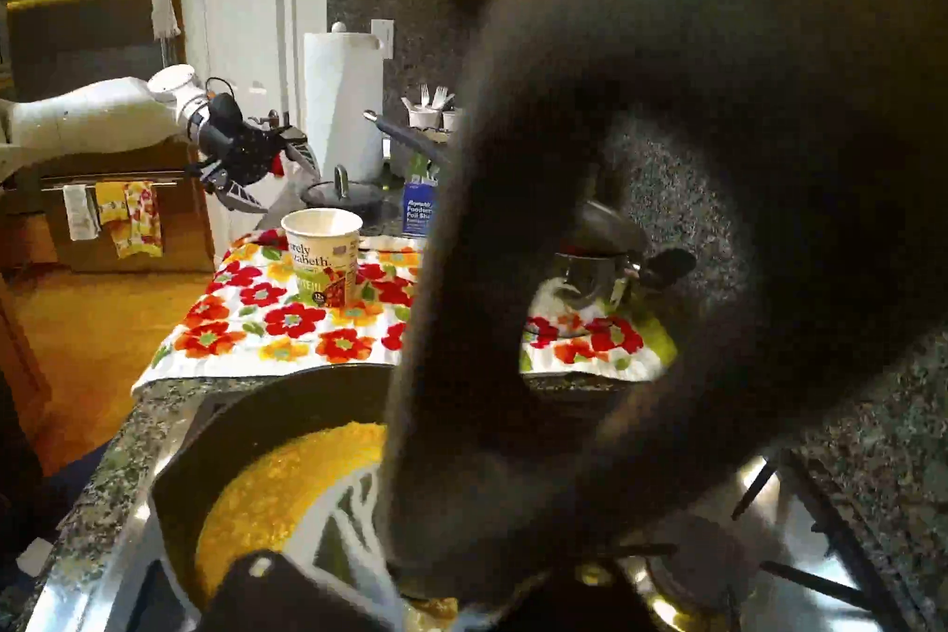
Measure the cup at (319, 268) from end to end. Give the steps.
Actual span ≈ 11.8 cm
Endpoints: (318, 305), (322, 208)
Apparent span = √((322 − 318)² + (305 − 208)²) = 97 px
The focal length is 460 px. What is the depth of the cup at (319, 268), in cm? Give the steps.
Distance from the camera = focal length × actual span ÷ apparent span = 460 × 11.8 ÷ 97 = 56.0 cm
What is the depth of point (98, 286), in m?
2.339
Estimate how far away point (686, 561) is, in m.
0.262
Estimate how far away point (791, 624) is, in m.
0.231
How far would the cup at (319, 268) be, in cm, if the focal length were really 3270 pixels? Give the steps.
Distance from the camera = focal length × actual span ÷ apparent span = 3270 × 11.8 ÷ 97 = 397.8 cm
